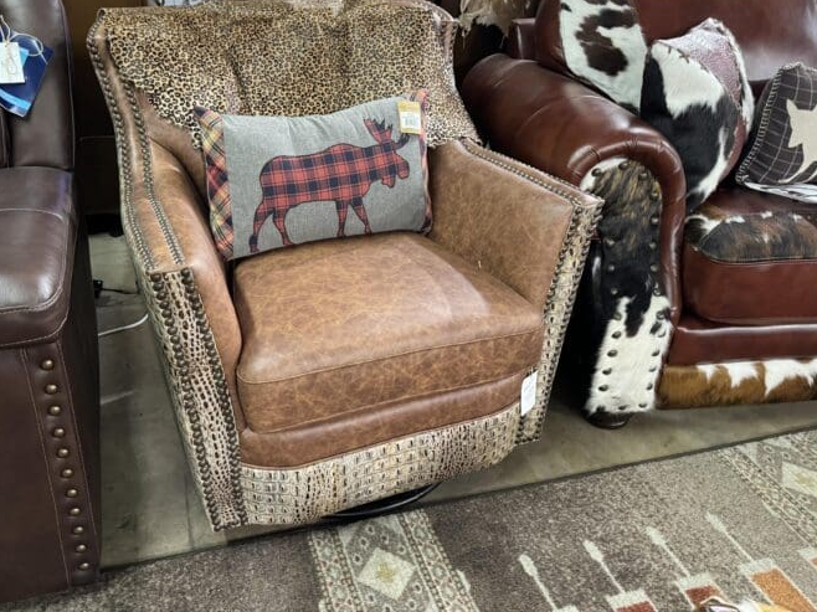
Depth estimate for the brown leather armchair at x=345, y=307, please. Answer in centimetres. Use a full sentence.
The z-distance from the camera to the brown leather armchair at x=345, y=307 is 143.9 cm.
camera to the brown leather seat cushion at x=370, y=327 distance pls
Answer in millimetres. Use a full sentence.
The camera is separated from the brown leather seat cushion at x=370, y=327 by 1398 mm.
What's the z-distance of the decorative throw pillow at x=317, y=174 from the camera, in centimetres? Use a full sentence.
The camera sees the decorative throw pillow at x=317, y=174 at a depth of 162.9 cm.
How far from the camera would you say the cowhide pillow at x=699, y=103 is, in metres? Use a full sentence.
The camera is separated from the cowhide pillow at x=699, y=103 by 1.673 m.
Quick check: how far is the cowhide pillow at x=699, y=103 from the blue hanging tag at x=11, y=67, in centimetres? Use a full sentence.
The cowhide pillow at x=699, y=103 and the blue hanging tag at x=11, y=67 are 140.0 cm apart.
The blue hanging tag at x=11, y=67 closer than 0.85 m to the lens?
No.
